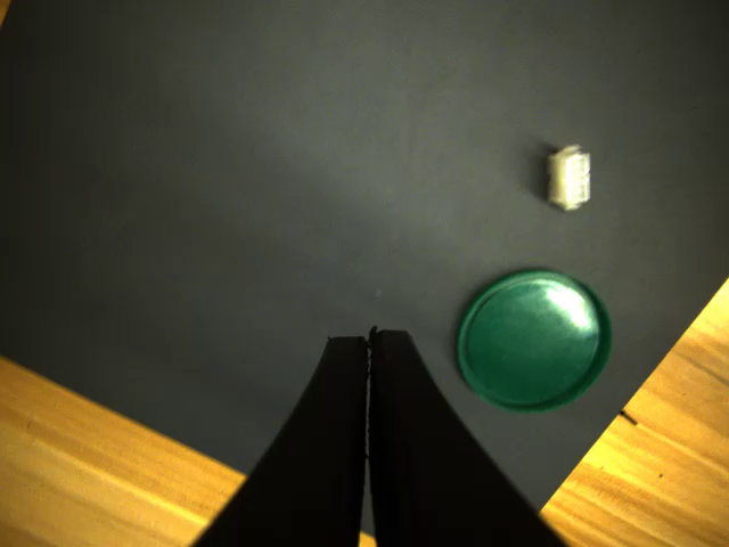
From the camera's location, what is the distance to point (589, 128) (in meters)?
0.299

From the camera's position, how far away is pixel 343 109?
30.2 centimetres

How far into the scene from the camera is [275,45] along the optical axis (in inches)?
11.67

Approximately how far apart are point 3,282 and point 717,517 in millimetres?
376

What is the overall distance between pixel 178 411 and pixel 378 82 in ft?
0.601

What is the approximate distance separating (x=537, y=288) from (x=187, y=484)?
215mm

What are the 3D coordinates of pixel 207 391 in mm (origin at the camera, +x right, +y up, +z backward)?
(-76, -57, -337)

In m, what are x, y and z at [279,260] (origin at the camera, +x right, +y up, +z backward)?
(-0.039, 0.006, -0.319)

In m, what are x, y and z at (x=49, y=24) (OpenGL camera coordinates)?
(-0.133, 0.105, -0.295)

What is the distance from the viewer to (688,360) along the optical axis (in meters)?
0.340

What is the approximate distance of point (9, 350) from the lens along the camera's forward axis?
331 mm

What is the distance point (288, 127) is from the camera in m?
0.304

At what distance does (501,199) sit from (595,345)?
8.2 centimetres

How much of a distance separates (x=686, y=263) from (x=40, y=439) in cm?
33.8

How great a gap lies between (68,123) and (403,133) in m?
0.146

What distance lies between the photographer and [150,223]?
31.6cm

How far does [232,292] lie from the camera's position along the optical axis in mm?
324

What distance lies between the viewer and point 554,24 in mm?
290
